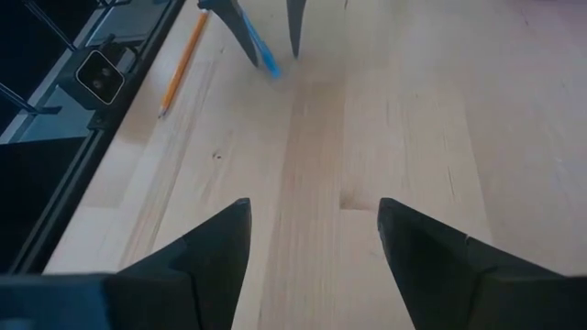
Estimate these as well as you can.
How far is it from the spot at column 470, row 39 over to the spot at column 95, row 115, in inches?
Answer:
14.8 in
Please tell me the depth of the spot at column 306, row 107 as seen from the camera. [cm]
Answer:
26.8 cm
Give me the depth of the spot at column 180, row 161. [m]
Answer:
0.267 m
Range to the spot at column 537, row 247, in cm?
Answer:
17.4 cm
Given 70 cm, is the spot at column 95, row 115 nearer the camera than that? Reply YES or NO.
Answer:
YES
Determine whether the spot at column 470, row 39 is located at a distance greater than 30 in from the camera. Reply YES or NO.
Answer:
NO
